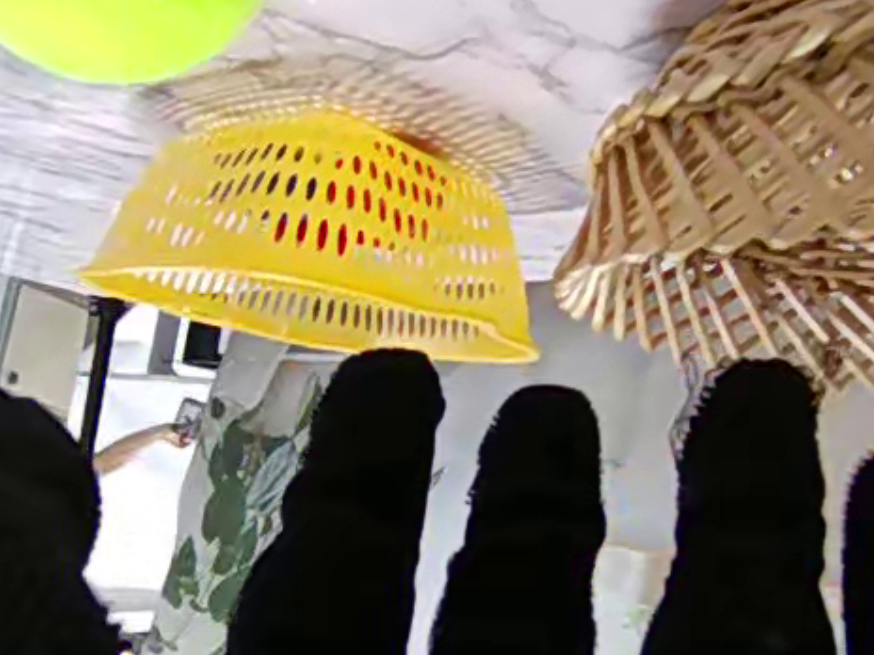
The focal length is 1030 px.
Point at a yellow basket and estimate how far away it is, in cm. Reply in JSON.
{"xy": [306, 234], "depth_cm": 34.0}
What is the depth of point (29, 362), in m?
1.42
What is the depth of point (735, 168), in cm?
21.0
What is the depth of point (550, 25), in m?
0.28
